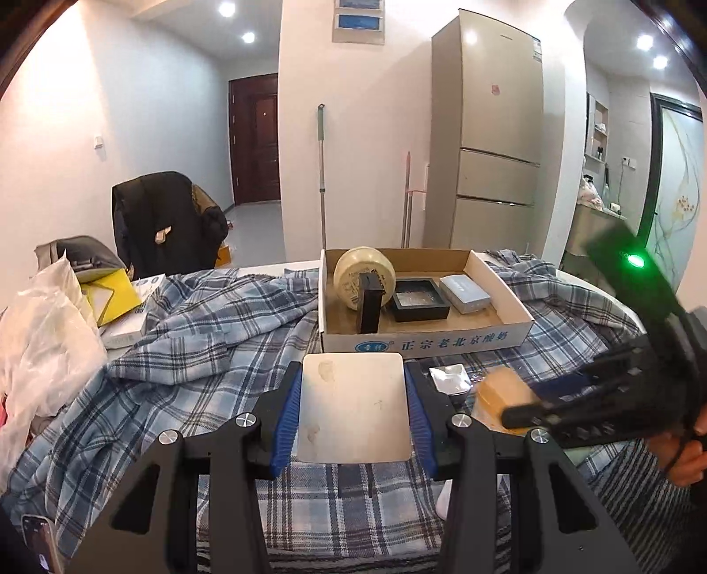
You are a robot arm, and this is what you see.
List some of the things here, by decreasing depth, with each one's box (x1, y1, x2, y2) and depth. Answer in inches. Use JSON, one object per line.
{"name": "cardboard box", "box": [214, 243, 232, 268], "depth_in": 82.1}
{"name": "black jacket", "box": [112, 172, 228, 279], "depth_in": 42.9}
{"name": "refrigerator", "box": [423, 10, 543, 253], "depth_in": 40.8}
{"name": "black rectangular box", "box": [389, 278, 450, 322], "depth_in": 13.5}
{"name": "cardboard box", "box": [319, 249, 533, 359], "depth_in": 12.2}
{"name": "cardboard box", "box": [101, 274, 165, 350], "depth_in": 10.0}
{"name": "black rectangular box", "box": [357, 272, 384, 334], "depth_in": 9.9}

